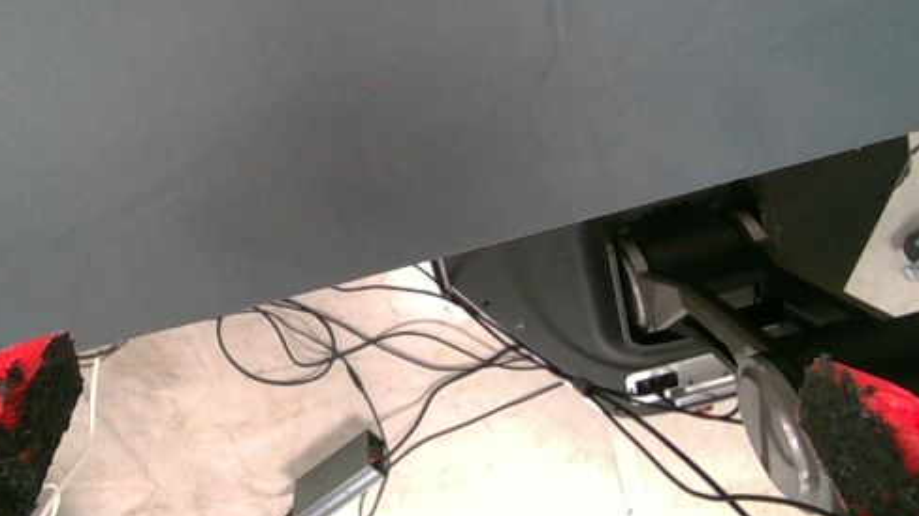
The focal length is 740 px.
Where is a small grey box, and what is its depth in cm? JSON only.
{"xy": [354, 466], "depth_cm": 160.7}
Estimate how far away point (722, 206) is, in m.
1.00
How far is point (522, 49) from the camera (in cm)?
28.5
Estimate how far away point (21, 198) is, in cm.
30.2
